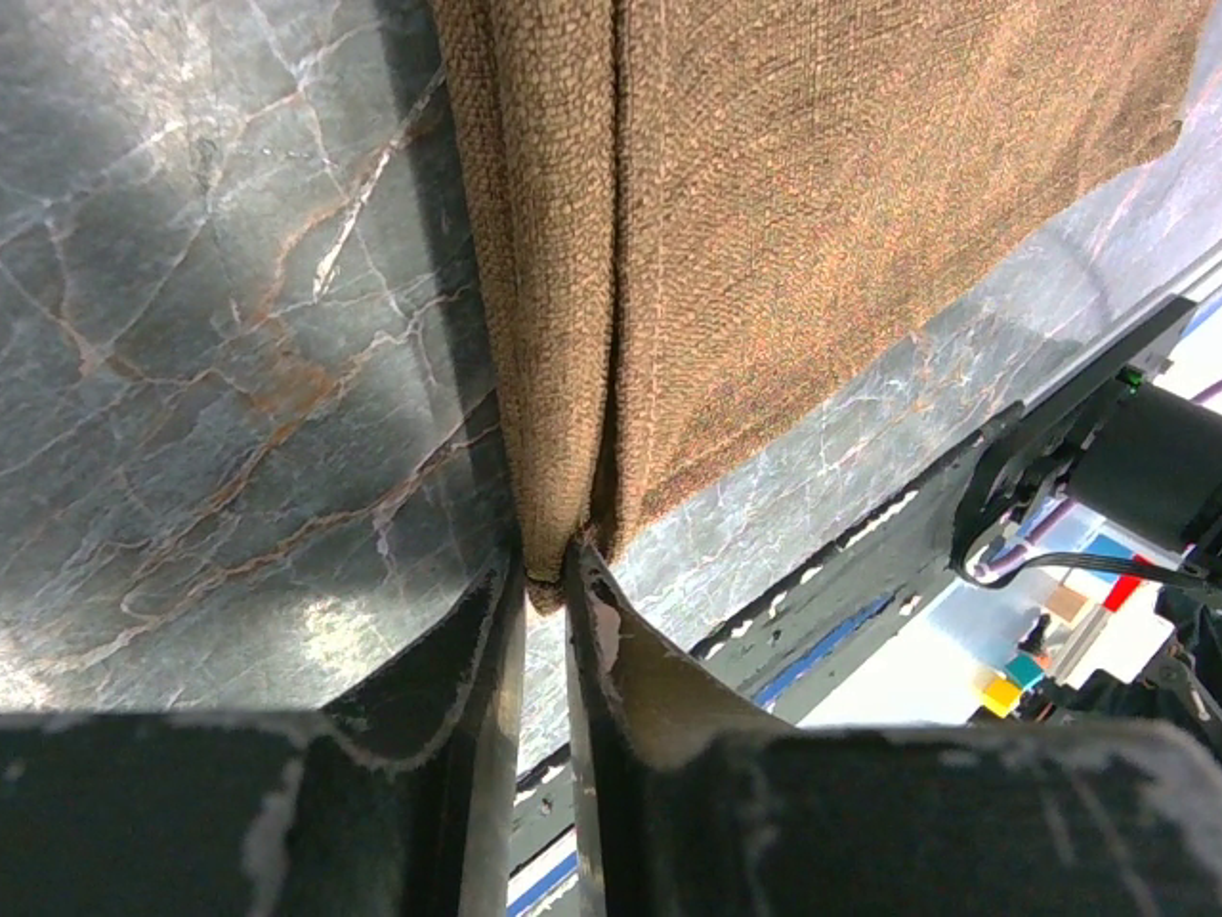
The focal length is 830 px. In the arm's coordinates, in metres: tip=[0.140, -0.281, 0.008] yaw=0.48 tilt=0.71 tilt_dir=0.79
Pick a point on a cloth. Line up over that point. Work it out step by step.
Cloth: at (764, 170)
Spot straight below the gripper: (525, 552)
Gap right in the picture ≈ 0.046 m
Gap up in the picture ≈ 0.061 m
Picture right, in the arm's axes = (cos(yaw), sin(yaw)) = (cos(0.48), sin(0.48)) = (0.887, 0.462)
Picture up, in the arm's axes = (-sin(yaw), cos(yaw)) = (-0.462, 0.887)
Move = gap right × picture right + gap up × picture up = 0.046 × (0.887, 0.462) + 0.061 × (-0.462, 0.887) = (0.013, 0.075) m
New position = tip + move = (0.140, -0.281) + (0.013, 0.075) = (0.153, -0.206) m
Length of the move = √(0.013² + 0.075²) = 0.076 m
Lined up before moving (within 0.02 m)? 0.076 ≥ 0.02, so no
